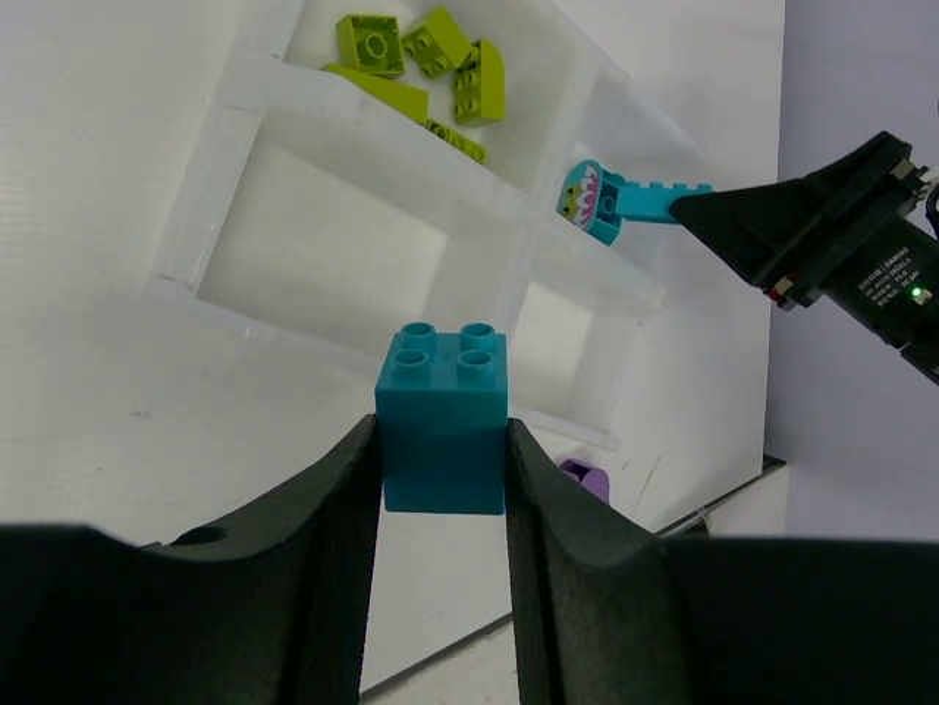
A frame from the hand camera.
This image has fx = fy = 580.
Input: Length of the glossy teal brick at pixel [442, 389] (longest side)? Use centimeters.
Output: Best guess, 4.6 cm.
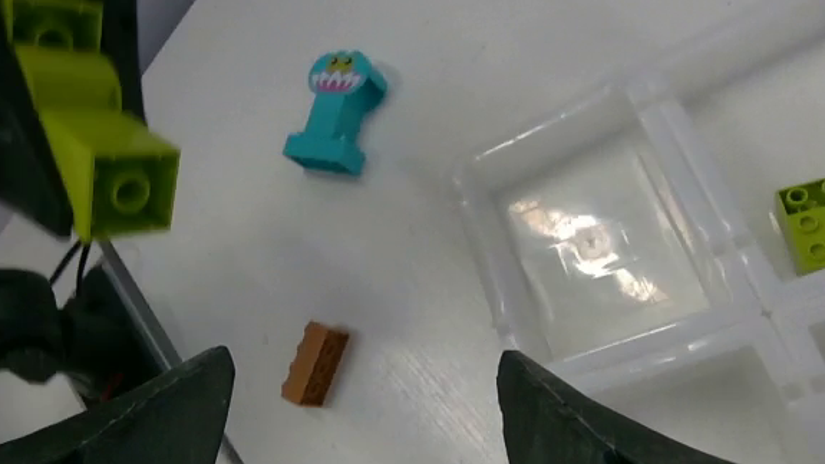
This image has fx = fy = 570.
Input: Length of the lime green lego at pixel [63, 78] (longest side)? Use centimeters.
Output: Best guess, 3.1 cm.
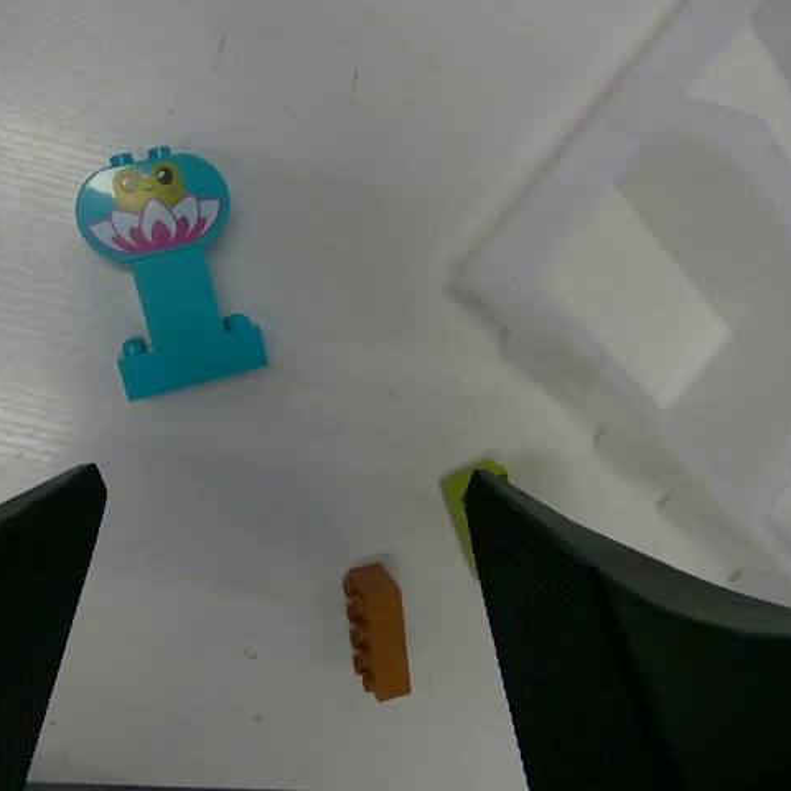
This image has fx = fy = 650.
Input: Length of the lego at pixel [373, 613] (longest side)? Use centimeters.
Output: Best guess, 6.9 cm.
